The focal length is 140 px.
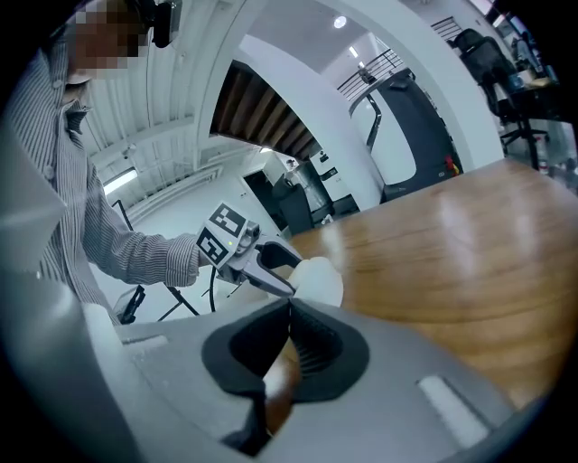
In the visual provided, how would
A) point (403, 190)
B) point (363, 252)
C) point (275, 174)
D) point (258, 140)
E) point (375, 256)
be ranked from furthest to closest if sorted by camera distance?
point (275, 174) > point (258, 140) > point (403, 190) > point (363, 252) > point (375, 256)

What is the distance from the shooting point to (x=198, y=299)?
2210 millimetres

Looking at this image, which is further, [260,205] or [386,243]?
[260,205]

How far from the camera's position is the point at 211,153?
2444 mm

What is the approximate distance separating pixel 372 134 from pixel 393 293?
4.226 feet

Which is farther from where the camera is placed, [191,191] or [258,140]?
[191,191]

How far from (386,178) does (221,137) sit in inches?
106.23

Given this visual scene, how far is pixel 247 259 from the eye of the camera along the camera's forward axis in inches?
8.39

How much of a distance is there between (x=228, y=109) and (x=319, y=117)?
5.331ft

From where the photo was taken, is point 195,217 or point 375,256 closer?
point 375,256

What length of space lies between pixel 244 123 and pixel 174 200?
2246 millimetres

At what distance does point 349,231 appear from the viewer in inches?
16.54

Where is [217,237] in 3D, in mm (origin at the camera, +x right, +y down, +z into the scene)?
(-100, 10, 175)

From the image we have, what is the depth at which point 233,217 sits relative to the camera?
213mm

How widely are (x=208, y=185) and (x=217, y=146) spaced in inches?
40.06

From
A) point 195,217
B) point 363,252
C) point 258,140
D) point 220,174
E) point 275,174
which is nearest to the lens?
point 363,252

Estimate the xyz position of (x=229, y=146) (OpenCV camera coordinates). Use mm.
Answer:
(-1361, -1898, 2679)

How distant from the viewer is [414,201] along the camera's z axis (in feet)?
0.995

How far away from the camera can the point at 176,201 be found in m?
2.549

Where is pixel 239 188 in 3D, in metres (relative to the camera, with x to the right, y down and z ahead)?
(-1.335, -1.118, 3.447)

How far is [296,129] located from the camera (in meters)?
2.294

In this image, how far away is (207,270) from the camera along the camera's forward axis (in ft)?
8.190

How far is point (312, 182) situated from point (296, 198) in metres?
1.340
